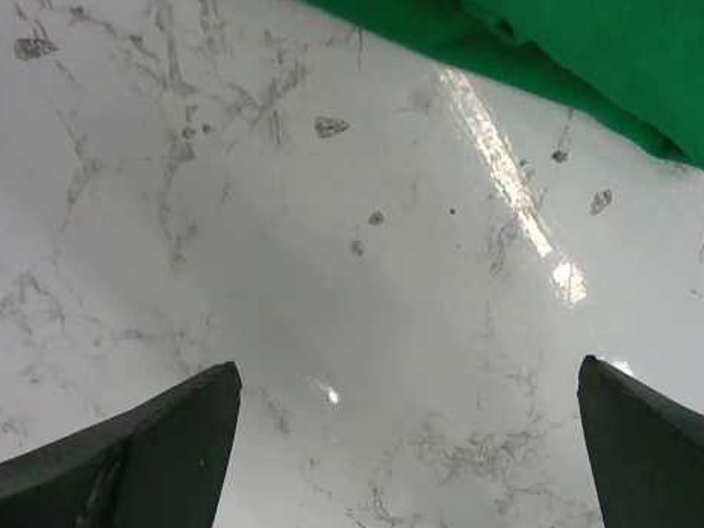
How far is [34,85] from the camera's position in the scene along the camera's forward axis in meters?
0.182

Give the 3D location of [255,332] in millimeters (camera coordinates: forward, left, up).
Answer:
(208, 33, -24)

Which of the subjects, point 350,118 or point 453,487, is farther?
point 453,487

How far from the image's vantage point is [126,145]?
189 mm

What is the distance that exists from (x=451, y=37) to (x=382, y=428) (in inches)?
5.54

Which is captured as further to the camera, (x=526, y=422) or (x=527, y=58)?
(x=526, y=422)

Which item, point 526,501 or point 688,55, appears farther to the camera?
point 526,501

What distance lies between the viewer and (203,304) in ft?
0.667

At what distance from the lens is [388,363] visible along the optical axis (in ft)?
0.717

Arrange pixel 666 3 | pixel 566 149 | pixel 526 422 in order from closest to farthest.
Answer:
1. pixel 666 3
2. pixel 566 149
3. pixel 526 422

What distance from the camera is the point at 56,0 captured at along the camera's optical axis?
7.01 inches

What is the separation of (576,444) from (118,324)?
18.4cm

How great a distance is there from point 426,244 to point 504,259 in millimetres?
31

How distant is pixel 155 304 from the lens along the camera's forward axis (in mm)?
201

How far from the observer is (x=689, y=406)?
24.6cm

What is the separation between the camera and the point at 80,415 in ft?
0.673

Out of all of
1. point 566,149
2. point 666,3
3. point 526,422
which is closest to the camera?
point 666,3

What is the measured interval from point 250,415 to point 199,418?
0.094 metres

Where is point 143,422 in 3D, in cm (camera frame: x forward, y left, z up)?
(10.5, 3.6, -2.8)

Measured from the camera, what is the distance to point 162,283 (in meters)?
0.200

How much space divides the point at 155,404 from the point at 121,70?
112 mm

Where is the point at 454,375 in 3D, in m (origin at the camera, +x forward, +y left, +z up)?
(0.224, -0.040, -0.043)

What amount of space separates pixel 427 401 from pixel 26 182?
15.2cm
